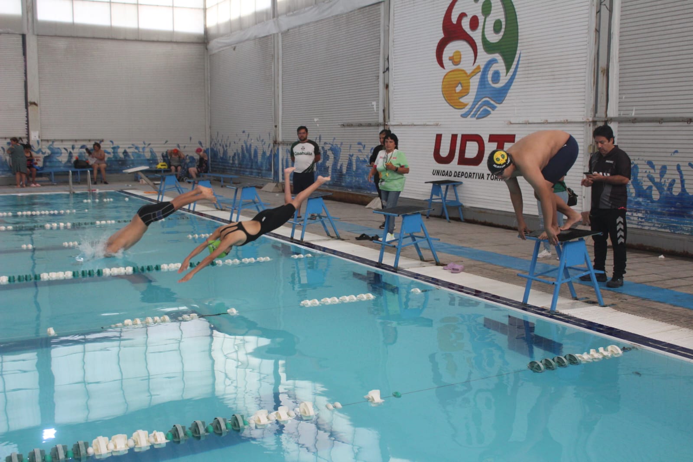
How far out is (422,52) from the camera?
12.9 metres

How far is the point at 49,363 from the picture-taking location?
174 inches

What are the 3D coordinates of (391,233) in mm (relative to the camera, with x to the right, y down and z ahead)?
(629, 40, 8867)

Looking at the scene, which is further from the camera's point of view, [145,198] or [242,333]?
[145,198]

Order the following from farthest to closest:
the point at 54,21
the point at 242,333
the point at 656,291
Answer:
the point at 54,21
the point at 656,291
the point at 242,333

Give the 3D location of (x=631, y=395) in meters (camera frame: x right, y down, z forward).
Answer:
(1.77, 1.02, 3.92)

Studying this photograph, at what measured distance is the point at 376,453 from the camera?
10.5 feet

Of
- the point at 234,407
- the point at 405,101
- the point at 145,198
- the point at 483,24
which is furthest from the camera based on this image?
the point at 145,198

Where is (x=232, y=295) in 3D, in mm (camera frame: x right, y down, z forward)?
(-1176, 666, 6469)

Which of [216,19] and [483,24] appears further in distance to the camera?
[216,19]

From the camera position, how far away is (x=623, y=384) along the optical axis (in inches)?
161

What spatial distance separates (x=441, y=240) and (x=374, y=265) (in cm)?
225

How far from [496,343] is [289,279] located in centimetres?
295

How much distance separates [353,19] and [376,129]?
2895 mm

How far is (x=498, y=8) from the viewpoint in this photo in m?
11.1

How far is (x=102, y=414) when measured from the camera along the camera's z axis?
362 cm

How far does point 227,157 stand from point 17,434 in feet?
65.1

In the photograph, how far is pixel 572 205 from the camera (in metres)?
7.86

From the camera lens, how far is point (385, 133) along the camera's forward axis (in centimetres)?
1007

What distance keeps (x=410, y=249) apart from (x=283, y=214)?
347 cm

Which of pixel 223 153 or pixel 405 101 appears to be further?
pixel 223 153

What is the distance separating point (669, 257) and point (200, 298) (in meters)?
6.14

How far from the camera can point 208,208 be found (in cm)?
1425
